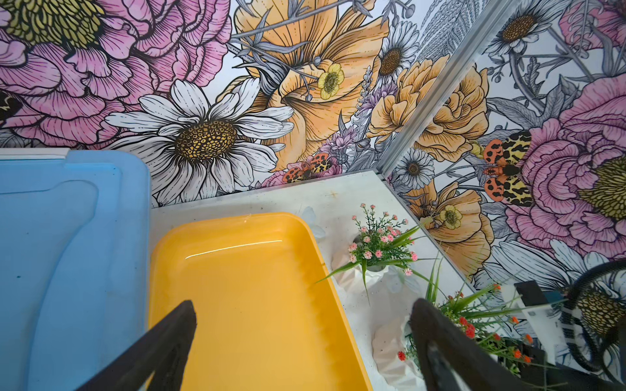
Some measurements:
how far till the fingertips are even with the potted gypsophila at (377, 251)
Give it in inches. 8.3 in.
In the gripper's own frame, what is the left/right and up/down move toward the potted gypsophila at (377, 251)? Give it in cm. Right: 11.4 cm, then down: 15.7 cm.
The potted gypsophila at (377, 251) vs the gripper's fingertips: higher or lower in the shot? Higher.
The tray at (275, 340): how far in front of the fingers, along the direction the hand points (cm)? 14.4 cm.
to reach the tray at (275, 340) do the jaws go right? Nope.
